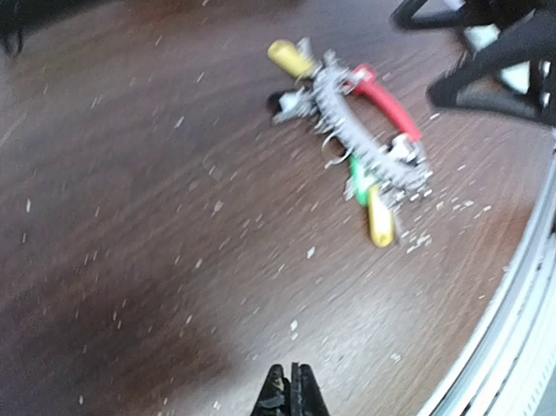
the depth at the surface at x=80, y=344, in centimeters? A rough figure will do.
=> roughly 15 centimeters
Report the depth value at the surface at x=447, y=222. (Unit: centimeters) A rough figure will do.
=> roughly 26 centimeters
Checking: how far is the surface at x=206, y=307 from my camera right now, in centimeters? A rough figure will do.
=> roughly 18 centimeters
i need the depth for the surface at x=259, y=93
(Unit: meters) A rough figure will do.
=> roughly 0.25 meters
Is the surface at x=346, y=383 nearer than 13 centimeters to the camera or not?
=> no
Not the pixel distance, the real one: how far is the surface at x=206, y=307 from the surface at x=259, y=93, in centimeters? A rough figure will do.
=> roughly 17 centimeters
